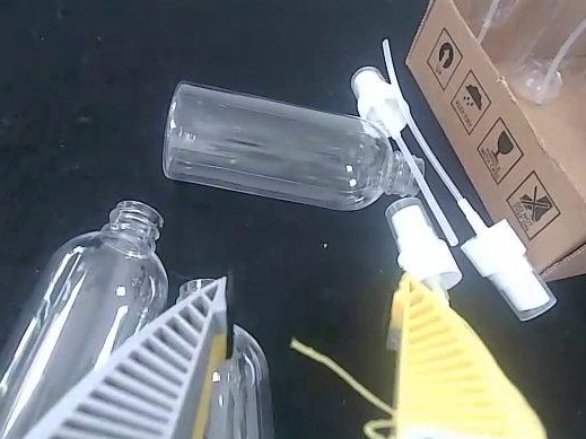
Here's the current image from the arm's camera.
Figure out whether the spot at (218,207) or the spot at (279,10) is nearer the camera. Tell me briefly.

The spot at (218,207) is in front.

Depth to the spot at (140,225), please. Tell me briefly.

192mm or so.

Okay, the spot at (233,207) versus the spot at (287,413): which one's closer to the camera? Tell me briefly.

That would be the spot at (287,413).

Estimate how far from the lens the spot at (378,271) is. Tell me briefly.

About 234mm.

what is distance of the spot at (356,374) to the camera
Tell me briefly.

I'd say 205mm.

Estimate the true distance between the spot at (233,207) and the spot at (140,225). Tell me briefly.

I'd say 58mm.

